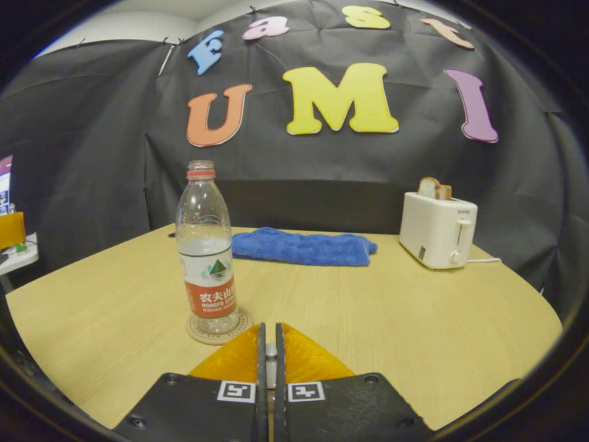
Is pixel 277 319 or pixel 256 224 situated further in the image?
pixel 256 224

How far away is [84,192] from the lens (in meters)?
0.68

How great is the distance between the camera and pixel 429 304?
298 millimetres

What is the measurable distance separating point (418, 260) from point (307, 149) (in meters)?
0.51

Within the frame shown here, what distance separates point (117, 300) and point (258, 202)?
24.34 inches

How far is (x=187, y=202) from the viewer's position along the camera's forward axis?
0.21 metres

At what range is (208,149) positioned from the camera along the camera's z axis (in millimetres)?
817

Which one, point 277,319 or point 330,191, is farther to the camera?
point 330,191

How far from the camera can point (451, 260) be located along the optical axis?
0.40 m

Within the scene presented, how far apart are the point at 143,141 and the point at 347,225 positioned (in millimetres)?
1018

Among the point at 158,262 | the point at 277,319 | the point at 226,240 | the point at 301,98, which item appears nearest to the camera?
the point at 226,240

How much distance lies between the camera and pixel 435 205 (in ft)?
1.34

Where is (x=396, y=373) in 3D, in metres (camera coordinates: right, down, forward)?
(0.120, 0.180, 0.165)

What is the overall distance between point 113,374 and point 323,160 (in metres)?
0.78

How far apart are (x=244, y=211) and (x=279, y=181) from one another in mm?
199

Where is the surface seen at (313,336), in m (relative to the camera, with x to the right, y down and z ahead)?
(0.029, 0.165, 0.247)

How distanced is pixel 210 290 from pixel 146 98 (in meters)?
1.09

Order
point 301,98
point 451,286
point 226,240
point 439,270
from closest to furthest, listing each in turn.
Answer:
point 226,240 < point 451,286 < point 439,270 < point 301,98

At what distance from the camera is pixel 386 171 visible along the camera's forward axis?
64.1 cm

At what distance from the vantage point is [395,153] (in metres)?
0.61

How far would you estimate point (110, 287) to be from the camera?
31.9 cm

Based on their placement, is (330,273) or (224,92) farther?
(224,92)

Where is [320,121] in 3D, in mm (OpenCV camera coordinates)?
(97, -380, 677)
